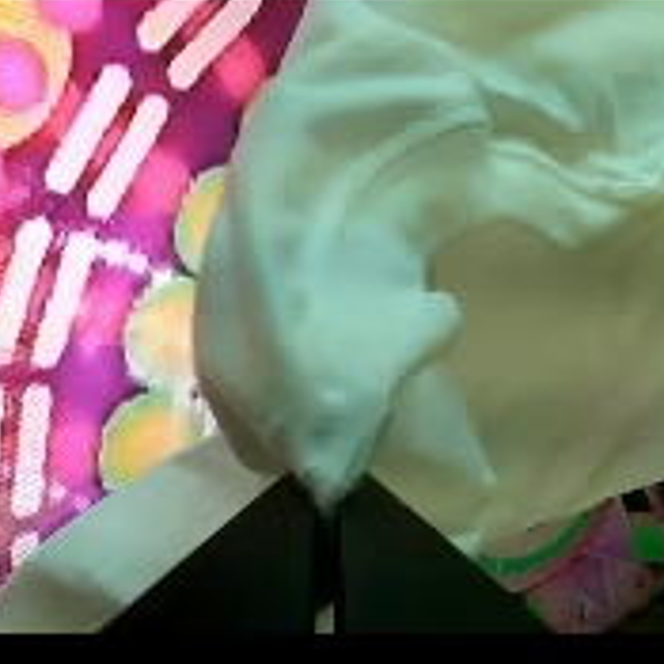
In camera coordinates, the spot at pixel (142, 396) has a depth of 282 millimetres.
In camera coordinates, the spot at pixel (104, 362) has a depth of 273 millimetres.
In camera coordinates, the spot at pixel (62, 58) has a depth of 250 millimetres.
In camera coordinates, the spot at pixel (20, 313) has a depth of 258 millimetres.
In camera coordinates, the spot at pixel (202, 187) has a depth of 280 millimetres.
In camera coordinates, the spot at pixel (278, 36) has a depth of 284 millimetres.
